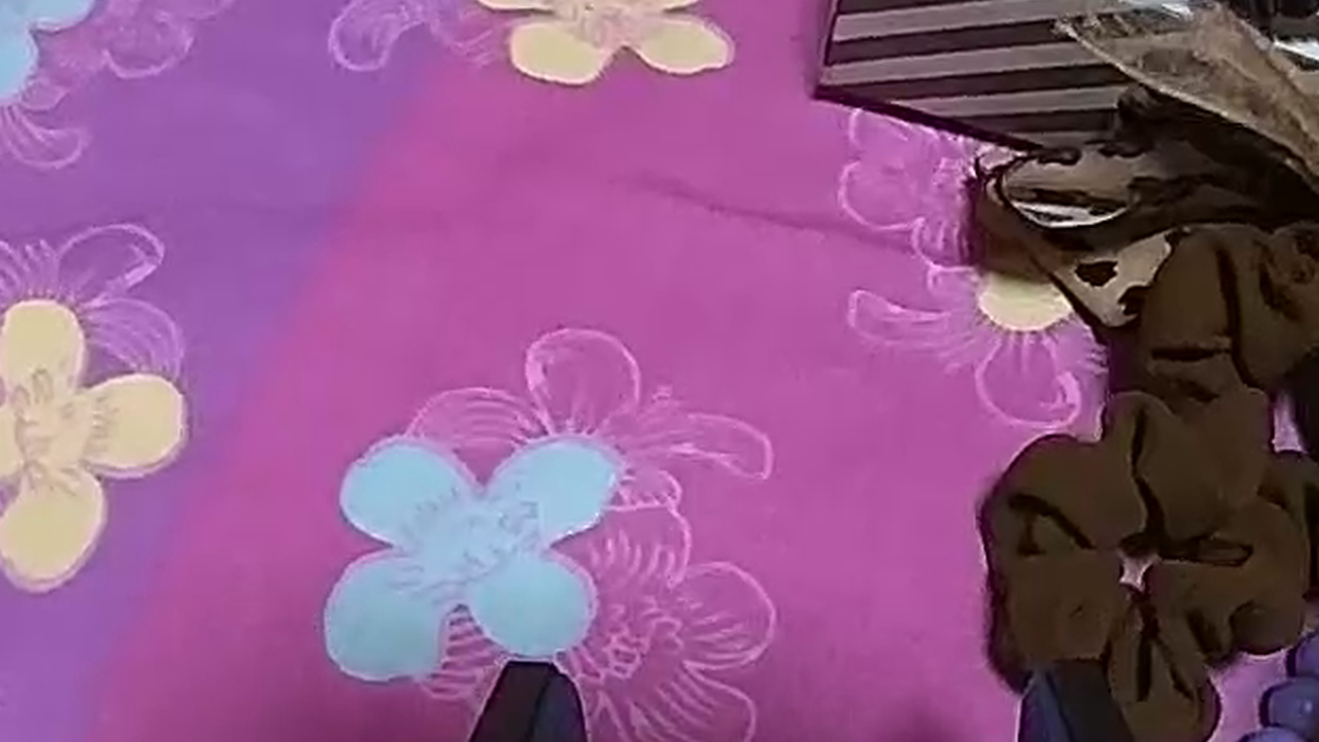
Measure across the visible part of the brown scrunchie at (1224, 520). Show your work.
Real size ≈ 4.2 cm
Opposite edges: (1037, 443), (1272, 652)
Size in the image = sqrt((1272 - 1037)^2 + (652 - 443)^2) = 314 px
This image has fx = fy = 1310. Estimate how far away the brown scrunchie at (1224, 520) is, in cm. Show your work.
Depth = focal length * real size / size in the image = 1310 * 4.2 / 314 = 17.5 cm
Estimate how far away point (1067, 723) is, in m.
0.106
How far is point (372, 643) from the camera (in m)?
0.154
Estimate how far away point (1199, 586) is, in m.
0.158
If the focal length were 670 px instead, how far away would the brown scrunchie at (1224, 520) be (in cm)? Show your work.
Depth = focal length * real size / size in the image = 670 * 4.2 / 314 = 9.0 cm
